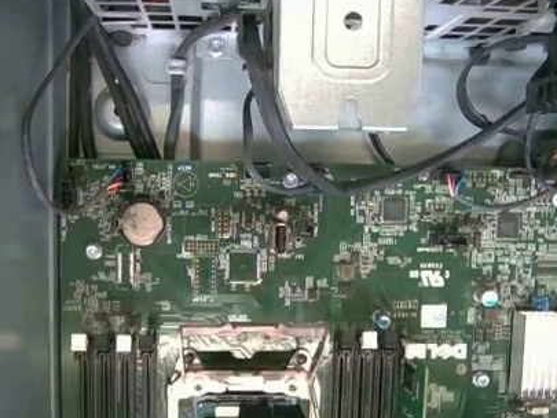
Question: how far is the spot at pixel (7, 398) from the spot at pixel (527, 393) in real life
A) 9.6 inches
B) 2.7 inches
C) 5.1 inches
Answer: A

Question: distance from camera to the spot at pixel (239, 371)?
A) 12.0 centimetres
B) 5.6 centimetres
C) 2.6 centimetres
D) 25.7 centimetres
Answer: D

